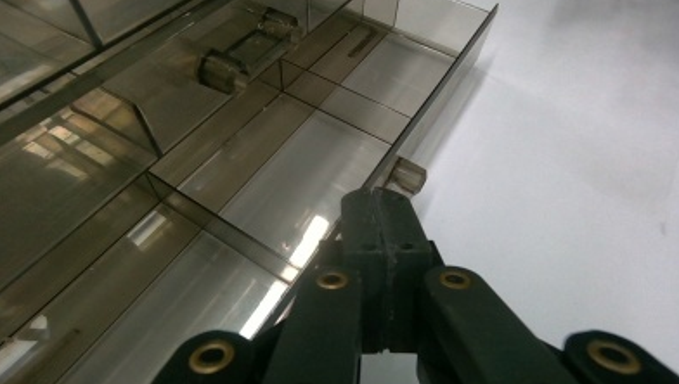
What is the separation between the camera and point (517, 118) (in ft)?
0.578

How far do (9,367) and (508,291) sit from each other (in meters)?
0.151

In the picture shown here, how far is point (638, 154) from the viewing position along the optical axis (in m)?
0.168

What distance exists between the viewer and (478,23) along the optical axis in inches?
7.26

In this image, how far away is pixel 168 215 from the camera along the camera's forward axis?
5.17 inches

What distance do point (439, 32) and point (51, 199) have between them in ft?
0.602

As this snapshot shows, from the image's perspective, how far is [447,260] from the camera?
5.19 inches

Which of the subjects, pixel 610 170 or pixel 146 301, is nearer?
pixel 146 301

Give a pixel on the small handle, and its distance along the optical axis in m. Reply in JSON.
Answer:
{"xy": [407, 173], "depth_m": 0.127}

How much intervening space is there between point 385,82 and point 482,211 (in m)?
0.079

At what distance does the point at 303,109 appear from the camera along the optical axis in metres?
0.166

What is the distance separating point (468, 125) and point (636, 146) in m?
0.078

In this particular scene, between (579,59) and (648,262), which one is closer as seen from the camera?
(648,262)

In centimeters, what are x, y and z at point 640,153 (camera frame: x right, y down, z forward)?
(13.5, -1.8, 16.9)

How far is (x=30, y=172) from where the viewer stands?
71mm

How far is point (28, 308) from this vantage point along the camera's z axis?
0.360 ft

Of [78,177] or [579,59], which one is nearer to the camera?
[78,177]

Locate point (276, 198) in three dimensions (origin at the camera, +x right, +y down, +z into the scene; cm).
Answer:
(-2.4, 0.2, 14.1)
